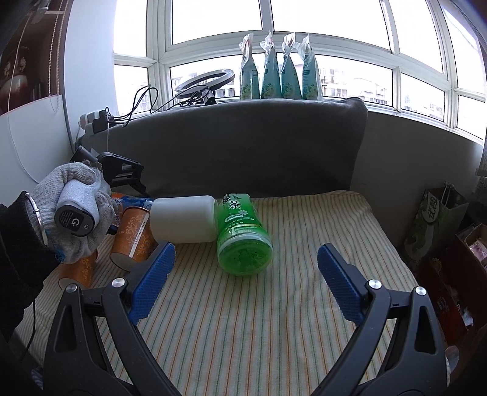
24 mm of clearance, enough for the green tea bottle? No
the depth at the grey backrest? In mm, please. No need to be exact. Depth: 382 mm.
